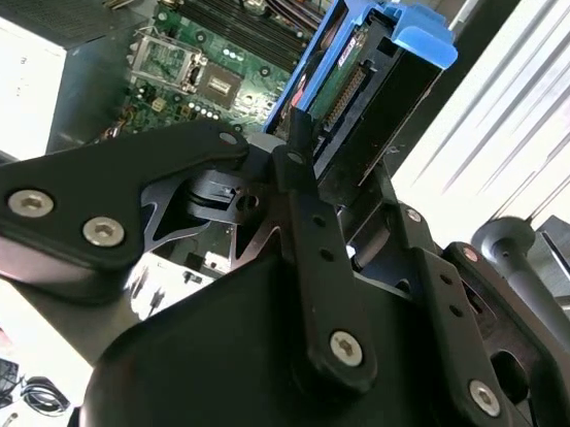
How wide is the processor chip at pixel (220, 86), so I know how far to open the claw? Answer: 1.7 inches.
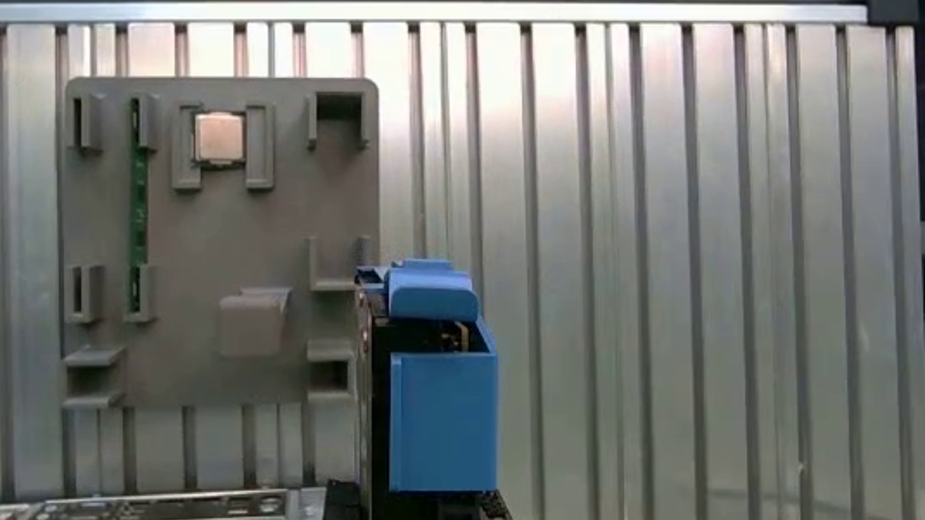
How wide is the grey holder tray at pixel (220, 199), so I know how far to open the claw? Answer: 8.1 inches.
